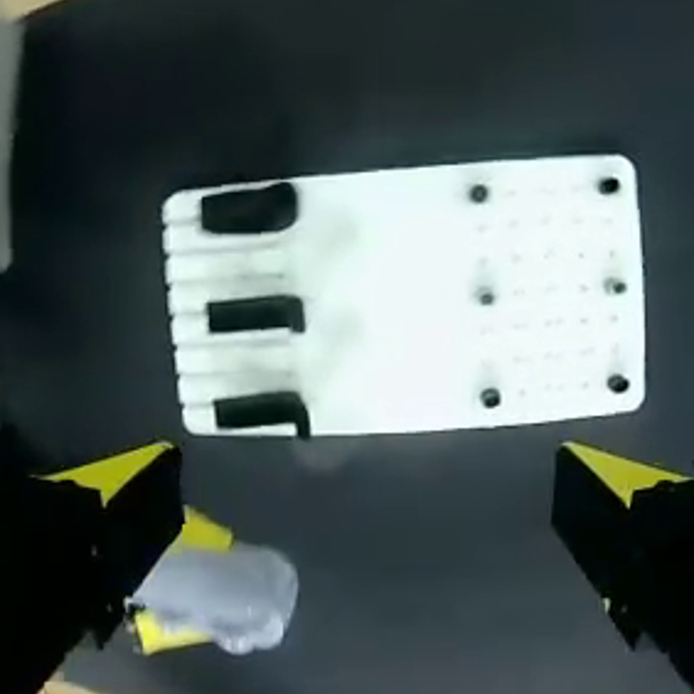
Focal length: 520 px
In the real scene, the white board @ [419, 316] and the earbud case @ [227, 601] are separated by 207 mm, point to point.
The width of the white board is 158 mm.
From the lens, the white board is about 305 mm away.
